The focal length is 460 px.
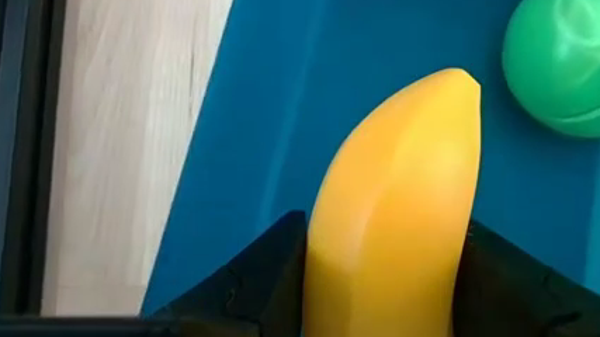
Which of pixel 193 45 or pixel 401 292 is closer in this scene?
pixel 401 292

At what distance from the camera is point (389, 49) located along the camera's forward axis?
0.155 metres

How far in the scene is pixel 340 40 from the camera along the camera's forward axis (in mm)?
156

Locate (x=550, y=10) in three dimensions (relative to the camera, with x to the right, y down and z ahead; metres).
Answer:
(0.067, -0.042, 0.115)

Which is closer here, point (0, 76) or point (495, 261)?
point (495, 261)

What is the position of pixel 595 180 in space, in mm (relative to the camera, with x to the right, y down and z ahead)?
(98, 4, 143)

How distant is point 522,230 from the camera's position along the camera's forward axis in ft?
0.467

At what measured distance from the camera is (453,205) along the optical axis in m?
0.080

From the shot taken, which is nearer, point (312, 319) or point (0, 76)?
point (312, 319)

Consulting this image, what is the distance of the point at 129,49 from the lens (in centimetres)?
16.1

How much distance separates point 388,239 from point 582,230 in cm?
9.9

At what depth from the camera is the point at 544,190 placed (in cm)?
14.4

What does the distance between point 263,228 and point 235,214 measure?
12mm

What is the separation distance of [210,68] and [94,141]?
45 millimetres

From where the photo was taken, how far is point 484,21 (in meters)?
0.154

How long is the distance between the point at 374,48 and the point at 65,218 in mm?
117

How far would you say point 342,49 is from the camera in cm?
15.5

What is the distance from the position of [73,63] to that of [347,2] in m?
0.097

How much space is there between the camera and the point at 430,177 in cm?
7.9

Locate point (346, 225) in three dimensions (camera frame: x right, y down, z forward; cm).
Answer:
(0.8, 1.0, 8.1)
